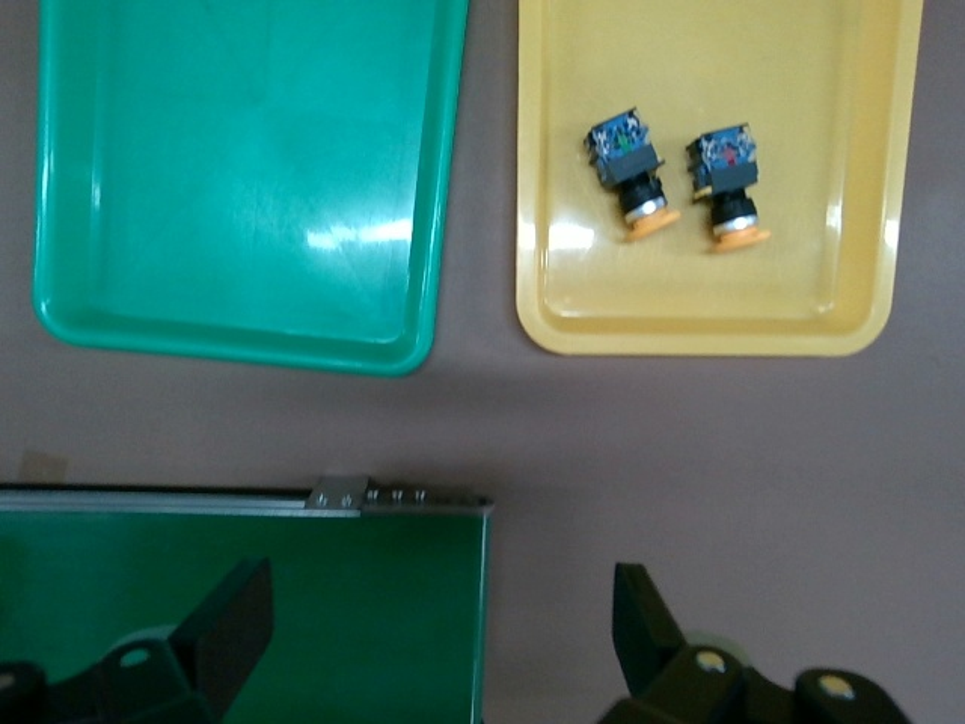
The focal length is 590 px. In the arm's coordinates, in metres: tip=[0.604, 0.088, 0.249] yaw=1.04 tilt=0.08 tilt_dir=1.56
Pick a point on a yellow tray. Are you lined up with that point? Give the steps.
Yellow tray: at (816, 71)
Going straight down, the gripper lands at: (444, 421)
Error right in the picture ~ 0.266 m
Error up in the picture ~ 0.242 m
Picture right, in the arm's axes = (cos(yaw), sin(yaw)) = (cos(1.04), sin(1.04)) = (0.506, 0.862)
Picture up, in the arm's axes = (-sin(yaw), cos(yaw)) = (-0.862, 0.506)
Move = error right * picture right + error up * picture up = 0.266 * (0.506, 0.862) + 0.242 * (-0.862, 0.506) = (-0.074, 0.352) m
New position = tip + move = (0.604, 0.088) + (-0.074, 0.352) = (0.530, 0.440) m
Distance to move = sqrt((-0.074)**2 + 0.352**2) = 0.360 m
Lined up (within 0.02 m)? 0.360 >= 0.02, so no
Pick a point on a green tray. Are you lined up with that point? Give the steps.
Green tray: at (243, 154)
Going straight down, the gripper lands at: (444, 421)
Error right in the picture ~ -0.129 m
Error up in the picture ~ 0.184 m
Picture right, in the arm's axes = (cos(yaw), sin(yaw)) = (cos(1.04), sin(1.04)) = (0.506, 0.862)
Picture up, in the arm's axes = (-sin(yaw), cos(yaw)) = (-0.862, 0.506)
Move = error right * picture right + error up * picture up = -0.129 * (0.506, 0.862) + 0.184 * (-0.862, 0.506) = (-0.224, -0.018) m
New position = tip + move = (0.604, 0.088) + (-0.224, -0.018) = (0.380, 0.070) m
Distance to move = sqrt((-0.224)**2 + (-0.018)**2) = 0.225 m
Lined up (within 0.02 m)? 0.225 >= 0.02, so no
